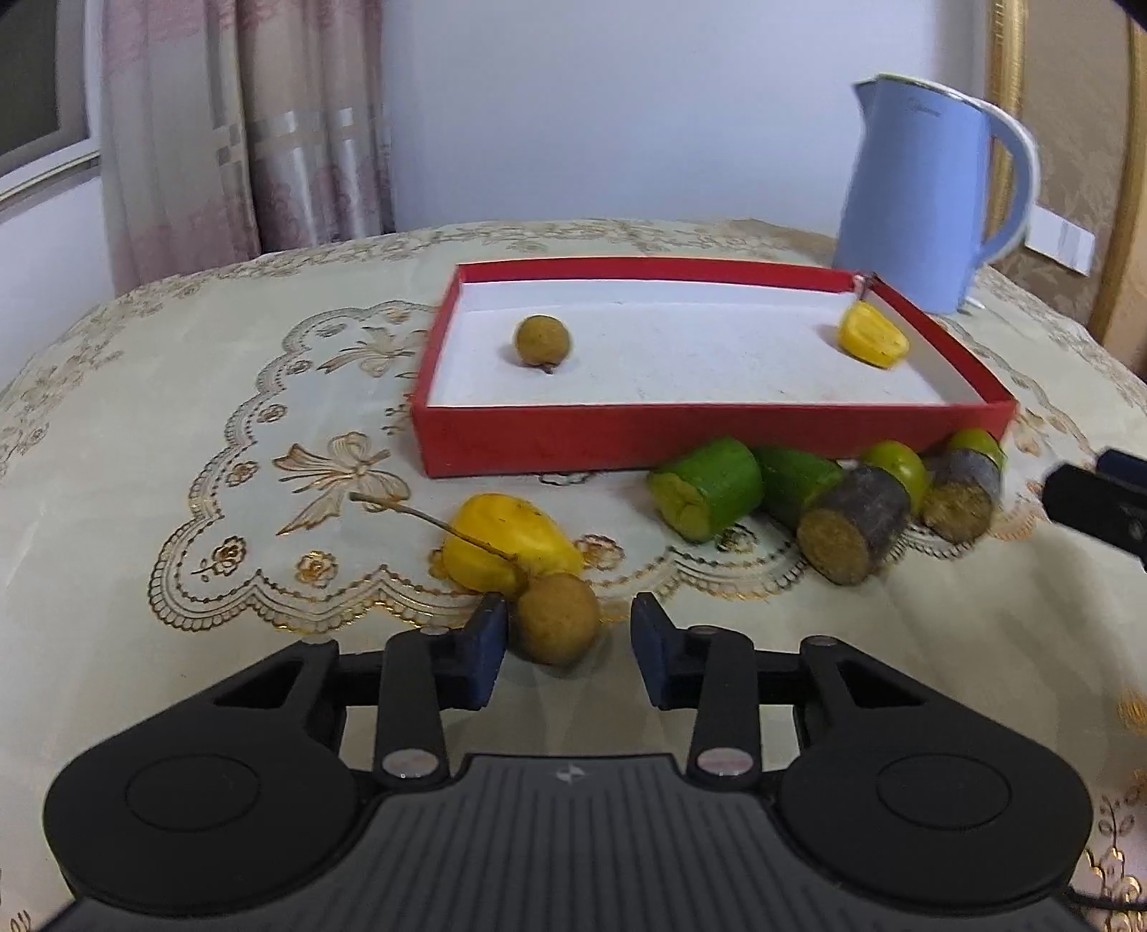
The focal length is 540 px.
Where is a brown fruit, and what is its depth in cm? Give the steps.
Pixel: (559, 613)
Edges: (557, 573), (557, 666)
Span in pixels = 666 - 573 = 93 px
Actual span ≈ 2.8 cm
Depth = focal length * actual span / span in pixels = 540 * 2.8 / 93 = 16.3 cm
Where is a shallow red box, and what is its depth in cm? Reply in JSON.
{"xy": [687, 354], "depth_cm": 30.9}
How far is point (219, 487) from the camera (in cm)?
21.9
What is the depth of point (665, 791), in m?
0.06
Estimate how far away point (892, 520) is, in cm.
16.7
